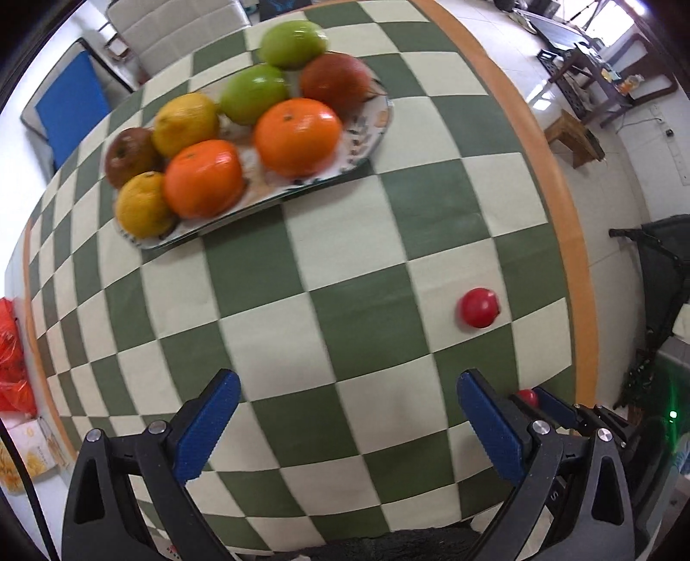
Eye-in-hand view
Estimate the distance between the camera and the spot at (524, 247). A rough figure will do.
Approximately 8 in.
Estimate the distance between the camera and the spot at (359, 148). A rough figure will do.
Approximately 7 in.
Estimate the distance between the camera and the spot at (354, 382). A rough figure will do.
Approximately 8 in.
